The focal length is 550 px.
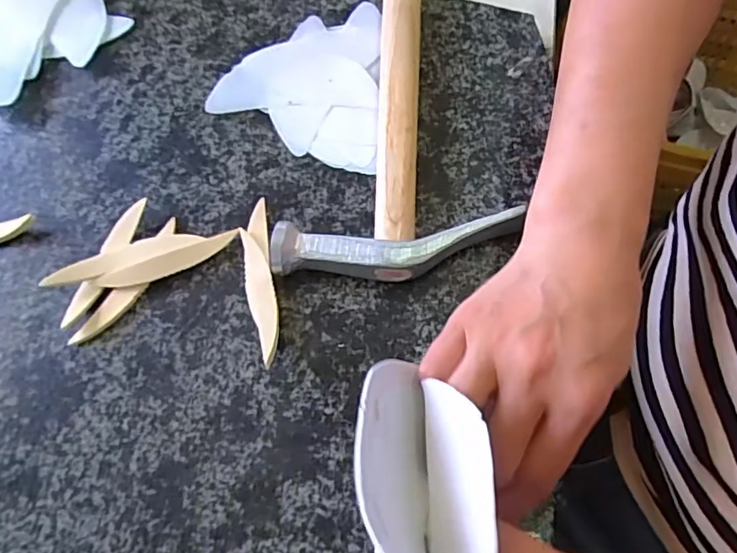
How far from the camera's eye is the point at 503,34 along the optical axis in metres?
0.38

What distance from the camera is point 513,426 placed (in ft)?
0.73

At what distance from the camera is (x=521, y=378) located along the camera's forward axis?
0.22m

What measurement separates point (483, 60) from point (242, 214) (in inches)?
7.56

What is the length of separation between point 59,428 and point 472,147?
0.920 ft

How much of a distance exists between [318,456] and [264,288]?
0.318 feet

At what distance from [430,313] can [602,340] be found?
0.358 ft

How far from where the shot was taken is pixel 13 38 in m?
0.40

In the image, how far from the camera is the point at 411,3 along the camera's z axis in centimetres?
37.3

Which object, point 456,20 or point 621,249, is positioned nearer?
point 621,249

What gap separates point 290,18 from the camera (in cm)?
39.8

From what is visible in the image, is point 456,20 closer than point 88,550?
No

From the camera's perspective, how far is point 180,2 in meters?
0.41

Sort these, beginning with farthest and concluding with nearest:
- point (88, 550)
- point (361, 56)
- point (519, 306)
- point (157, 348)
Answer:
point (361, 56), point (157, 348), point (88, 550), point (519, 306)

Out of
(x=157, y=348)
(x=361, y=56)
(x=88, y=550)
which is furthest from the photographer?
(x=361, y=56)

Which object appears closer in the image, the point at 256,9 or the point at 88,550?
the point at 88,550

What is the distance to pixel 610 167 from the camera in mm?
249

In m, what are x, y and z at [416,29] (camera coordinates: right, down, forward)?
(0.034, -0.166, 0.370)

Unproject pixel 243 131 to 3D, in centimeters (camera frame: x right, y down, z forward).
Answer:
(-7.8, -9.3, 36.6)

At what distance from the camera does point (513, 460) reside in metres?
0.23

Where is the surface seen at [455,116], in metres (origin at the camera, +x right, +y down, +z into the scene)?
(0.059, -0.105, 0.357)

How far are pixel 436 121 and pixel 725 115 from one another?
928 millimetres

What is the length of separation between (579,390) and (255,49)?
0.31m
